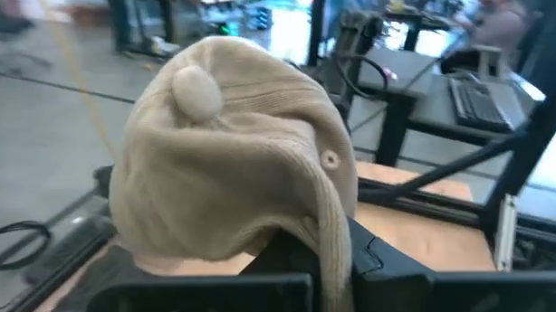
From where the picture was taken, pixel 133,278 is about 50 cm away.
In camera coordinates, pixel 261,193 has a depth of 9 cm.
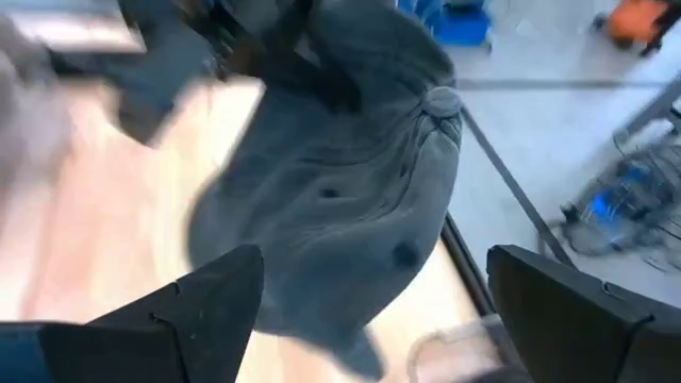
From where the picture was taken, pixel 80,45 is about 62 cm away.
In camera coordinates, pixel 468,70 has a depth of 254 cm.
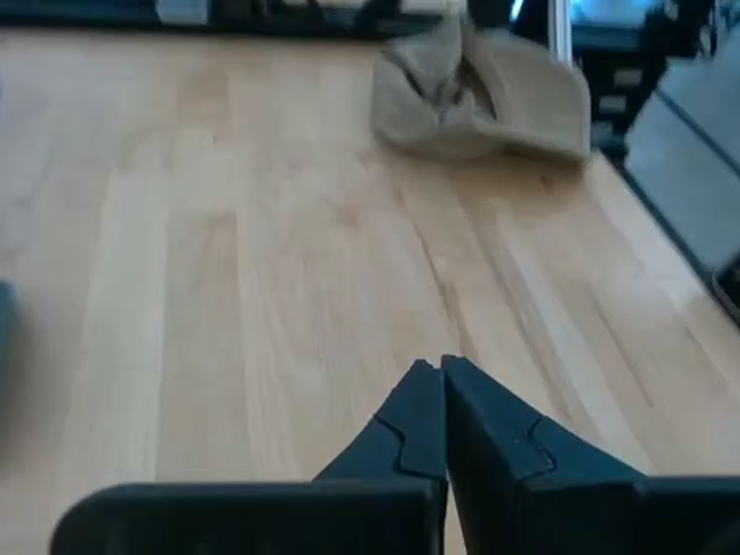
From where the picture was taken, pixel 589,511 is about 4 cm away.
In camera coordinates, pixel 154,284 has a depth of 34 cm.
